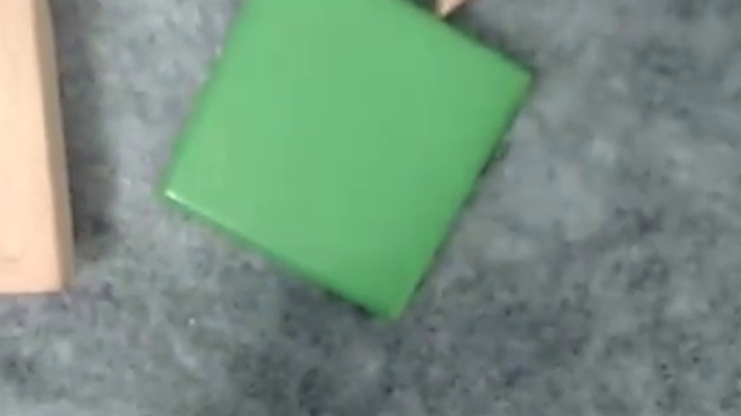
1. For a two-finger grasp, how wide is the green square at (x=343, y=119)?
3.4cm
